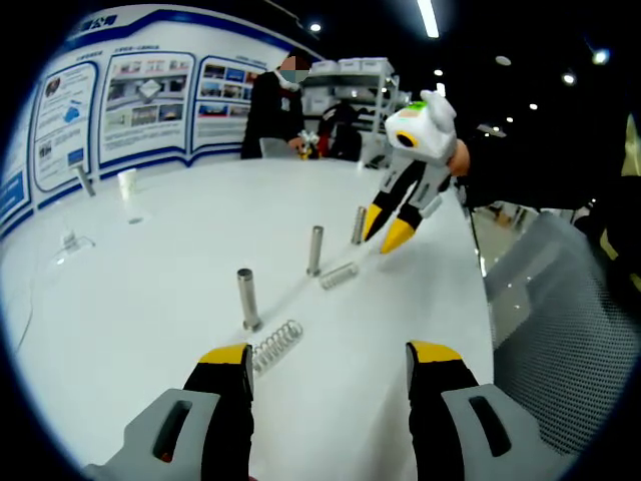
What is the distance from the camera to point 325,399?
0.119m

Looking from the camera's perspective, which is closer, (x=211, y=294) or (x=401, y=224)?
(x=211, y=294)

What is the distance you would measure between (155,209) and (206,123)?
6.605 ft

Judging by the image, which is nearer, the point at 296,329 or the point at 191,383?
the point at 191,383

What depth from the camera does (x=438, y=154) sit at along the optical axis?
19.3 centimetres

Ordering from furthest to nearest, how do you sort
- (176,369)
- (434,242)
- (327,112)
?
1. (327,112)
2. (434,242)
3. (176,369)

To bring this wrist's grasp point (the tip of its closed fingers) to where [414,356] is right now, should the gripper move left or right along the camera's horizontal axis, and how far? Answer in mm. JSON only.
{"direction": "right", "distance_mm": 40}

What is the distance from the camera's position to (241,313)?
0.588ft

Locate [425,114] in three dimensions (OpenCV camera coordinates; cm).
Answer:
(10.6, -14.0, 17.7)

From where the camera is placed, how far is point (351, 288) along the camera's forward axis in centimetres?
23.4

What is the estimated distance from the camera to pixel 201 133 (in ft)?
5.651

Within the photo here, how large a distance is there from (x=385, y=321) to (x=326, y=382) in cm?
8.8

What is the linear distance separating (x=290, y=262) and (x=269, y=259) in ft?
0.091

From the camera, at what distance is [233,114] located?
193.3 cm

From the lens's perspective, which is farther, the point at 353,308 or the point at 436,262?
the point at 436,262

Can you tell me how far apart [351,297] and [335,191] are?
17.63 inches

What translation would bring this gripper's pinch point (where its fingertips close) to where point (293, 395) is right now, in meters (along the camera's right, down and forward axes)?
(-0.026, 0.045, 0.004)

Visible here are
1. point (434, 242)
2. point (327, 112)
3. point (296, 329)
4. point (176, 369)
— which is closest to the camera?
point (176, 369)

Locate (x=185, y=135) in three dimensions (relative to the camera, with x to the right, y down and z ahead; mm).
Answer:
(-1405, -1104, 1575)

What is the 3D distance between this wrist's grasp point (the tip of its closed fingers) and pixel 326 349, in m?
0.051

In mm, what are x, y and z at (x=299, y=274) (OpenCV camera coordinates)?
(-30, 33, 245)

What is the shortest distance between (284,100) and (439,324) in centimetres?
154.6

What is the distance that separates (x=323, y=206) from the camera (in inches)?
18.51

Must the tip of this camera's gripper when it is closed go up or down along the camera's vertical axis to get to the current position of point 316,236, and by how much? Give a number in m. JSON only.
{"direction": "up", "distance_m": 0.068}

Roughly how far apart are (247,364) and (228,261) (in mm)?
184

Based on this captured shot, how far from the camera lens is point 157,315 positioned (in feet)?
0.491

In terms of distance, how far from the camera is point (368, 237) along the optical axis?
27.0 cm
